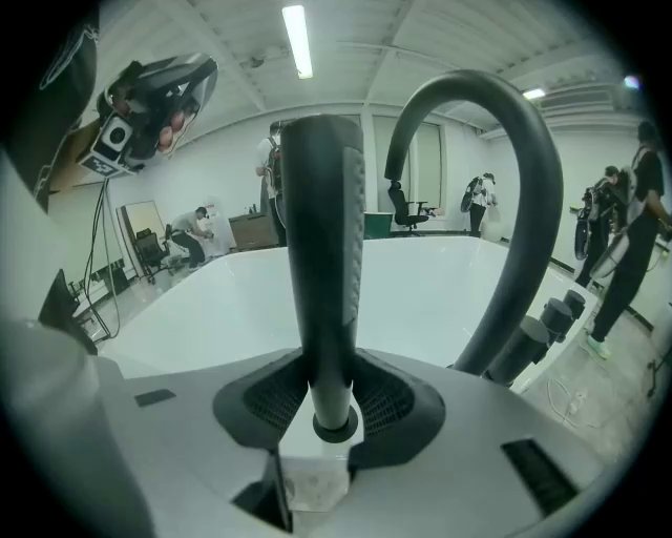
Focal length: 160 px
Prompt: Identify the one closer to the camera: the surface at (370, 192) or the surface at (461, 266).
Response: the surface at (461, 266)

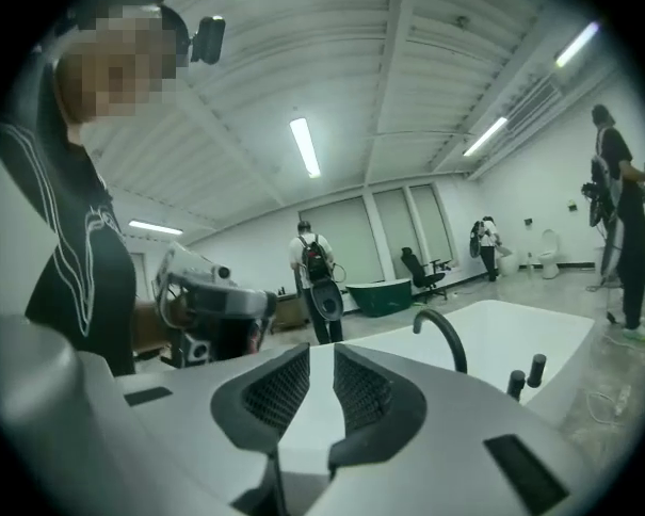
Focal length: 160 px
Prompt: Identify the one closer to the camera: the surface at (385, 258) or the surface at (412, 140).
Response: the surface at (412, 140)

